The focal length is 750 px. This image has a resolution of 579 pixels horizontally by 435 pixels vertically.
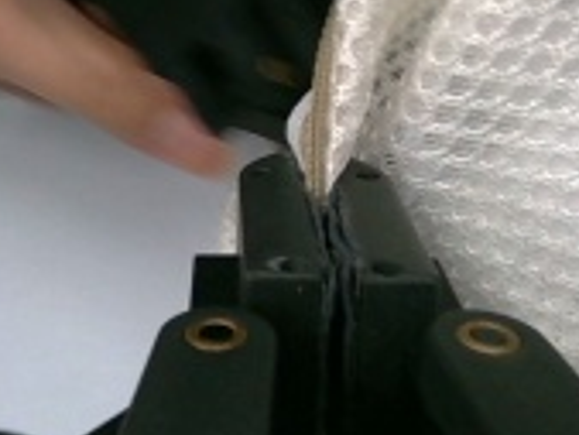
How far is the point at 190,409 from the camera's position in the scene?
64 millimetres

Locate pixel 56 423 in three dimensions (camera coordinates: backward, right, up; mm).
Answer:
(-215, -67, -59)

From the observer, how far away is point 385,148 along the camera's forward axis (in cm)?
15.0

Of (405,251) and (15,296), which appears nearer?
(405,251)

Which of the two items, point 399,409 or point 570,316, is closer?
point 399,409

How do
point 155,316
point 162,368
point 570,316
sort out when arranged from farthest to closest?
point 155,316, point 570,316, point 162,368

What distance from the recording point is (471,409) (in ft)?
0.215

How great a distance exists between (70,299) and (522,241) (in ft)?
0.455

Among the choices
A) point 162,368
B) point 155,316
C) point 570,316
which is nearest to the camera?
point 162,368

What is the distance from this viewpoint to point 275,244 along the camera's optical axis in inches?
3.40

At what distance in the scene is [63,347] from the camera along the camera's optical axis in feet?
0.732

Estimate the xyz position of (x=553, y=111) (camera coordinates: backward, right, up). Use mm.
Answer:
(-155, 54, 22)

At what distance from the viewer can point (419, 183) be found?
15.2 cm

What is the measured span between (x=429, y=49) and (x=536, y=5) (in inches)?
0.95

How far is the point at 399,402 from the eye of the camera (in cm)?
8.2

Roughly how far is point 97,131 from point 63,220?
0.109 feet

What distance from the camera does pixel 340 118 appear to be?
115 millimetres

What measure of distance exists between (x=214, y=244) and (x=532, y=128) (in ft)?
0.347

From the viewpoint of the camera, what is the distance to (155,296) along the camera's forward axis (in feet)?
0.738

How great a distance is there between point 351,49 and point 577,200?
0.064 metres

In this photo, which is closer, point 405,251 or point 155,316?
point 405,251

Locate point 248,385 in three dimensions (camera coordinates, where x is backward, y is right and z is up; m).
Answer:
(-0.067, -0.004, -0.015)

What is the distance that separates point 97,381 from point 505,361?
0.555 feet
